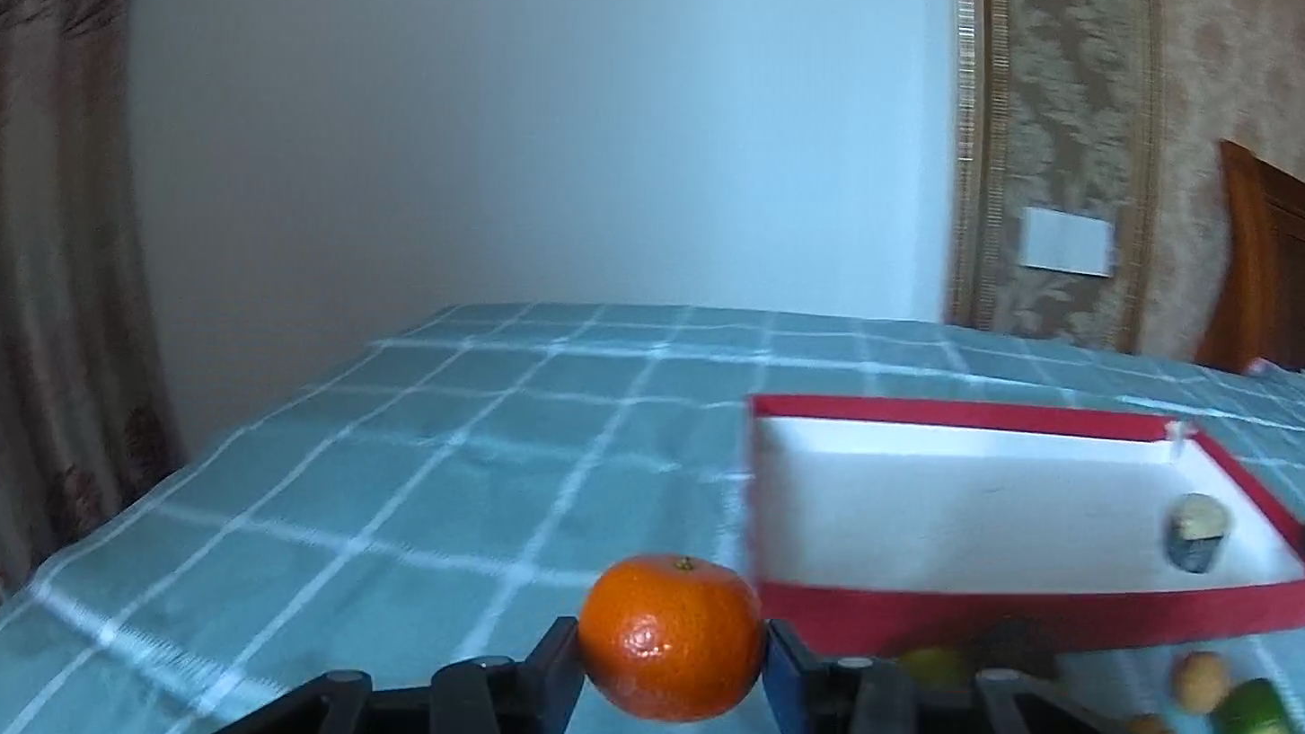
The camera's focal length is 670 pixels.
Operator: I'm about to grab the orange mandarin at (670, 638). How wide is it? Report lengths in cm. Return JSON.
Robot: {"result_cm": 4}
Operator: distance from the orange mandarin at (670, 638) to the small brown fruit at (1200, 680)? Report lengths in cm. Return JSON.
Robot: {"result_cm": 21}
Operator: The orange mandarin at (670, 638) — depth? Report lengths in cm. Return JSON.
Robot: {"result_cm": 13}
